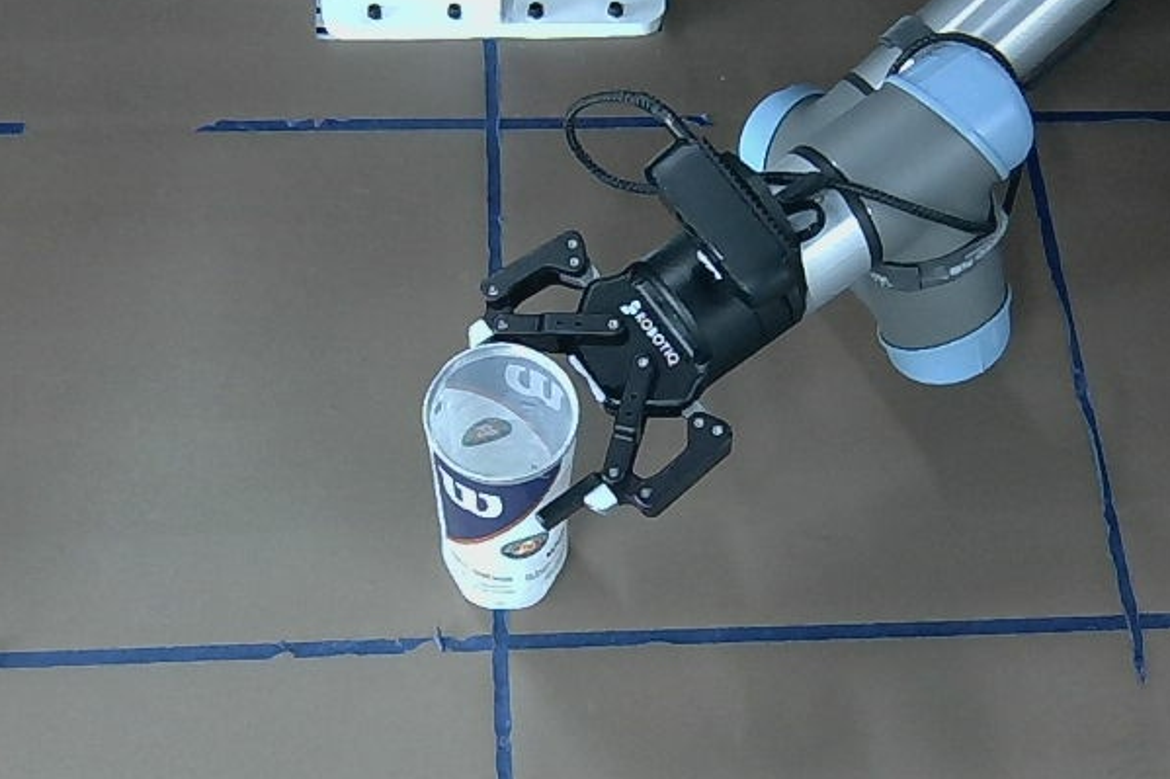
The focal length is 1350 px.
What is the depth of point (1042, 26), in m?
0.811
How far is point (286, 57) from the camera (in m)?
1.013
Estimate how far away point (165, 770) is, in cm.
79.4
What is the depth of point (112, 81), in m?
0.998
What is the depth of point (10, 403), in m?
0.885
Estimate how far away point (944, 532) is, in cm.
88.2
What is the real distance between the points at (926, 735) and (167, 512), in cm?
49.7
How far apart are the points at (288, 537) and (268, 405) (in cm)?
9.6
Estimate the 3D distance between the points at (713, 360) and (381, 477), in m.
0.290
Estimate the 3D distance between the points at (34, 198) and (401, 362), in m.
0.294
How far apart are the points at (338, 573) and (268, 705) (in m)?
0.093
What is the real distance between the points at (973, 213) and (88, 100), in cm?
65.2
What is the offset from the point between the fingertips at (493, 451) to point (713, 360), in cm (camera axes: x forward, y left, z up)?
-1.6, -11.1, 4.5
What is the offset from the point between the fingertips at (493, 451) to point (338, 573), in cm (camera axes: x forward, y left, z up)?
16.0, 10.9, -7.3
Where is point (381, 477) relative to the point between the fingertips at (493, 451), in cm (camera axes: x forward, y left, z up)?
18.9, 8.6, -1.2
